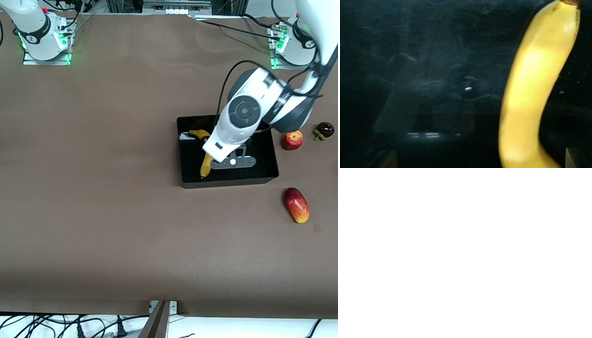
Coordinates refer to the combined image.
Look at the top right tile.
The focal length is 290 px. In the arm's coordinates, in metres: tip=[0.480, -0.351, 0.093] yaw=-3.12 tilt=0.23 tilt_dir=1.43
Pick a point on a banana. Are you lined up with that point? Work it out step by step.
Banana: at (532, 103)
Where the gripper would land: (493, 81)
Error right in the picture ~ 0.033 m
Error up in the picture ~ -0.001 m
Picture right, in the arm's axes = (cos(yaw), sin(yaw)) = (cos(-3.12), sin(-3.12)) = (-1.000, -0.022)
Picture up, in the arm's axes = (-sin(yaw), cos(yaw)) = (0.022, -1.000)
Move = error right * picture right + error up * picture up = 0.033 * (-1.000, -0.022) + (-0.001) * (0.022, -1.000) = (-0.033, 0.000) m
New position = tip + move = (0.480, -0.351) + (-0.033, 0.000) = (0.447, -0.351) m
Length of the move = sqrt((-0.033)**2 + 0.000**2) = 0.033 m
Lined up (within 0.02 m)? 0.033 >= 0.02, so no
